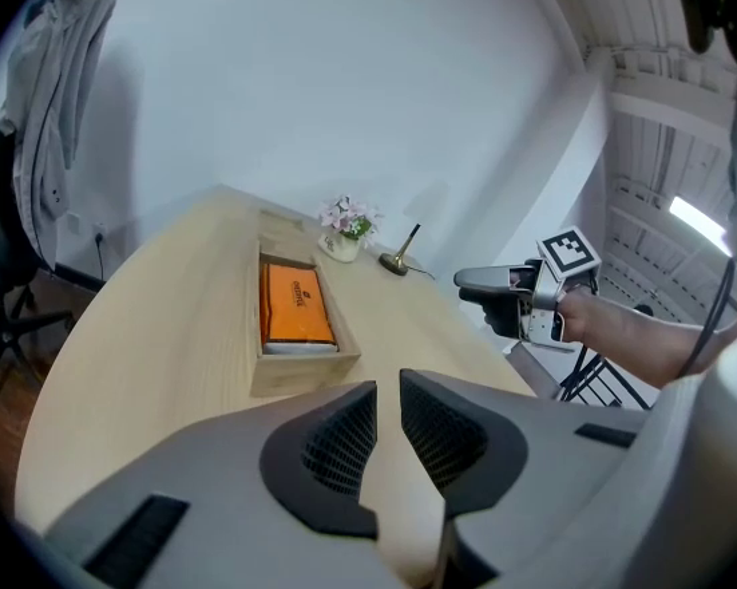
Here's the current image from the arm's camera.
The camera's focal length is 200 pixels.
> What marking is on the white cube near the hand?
It has a black and white square pattern like a fiducial marker.
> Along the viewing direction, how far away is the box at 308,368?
21.0 centimeters
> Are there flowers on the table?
Yes, there are pale pink flowers in a white vase on the table.
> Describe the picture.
A gripper faces a pale wooden table holding an open wooden box with an orange pack inside, a vase of flowers and a pen on a stand, while a person's hand holds another device at the right.
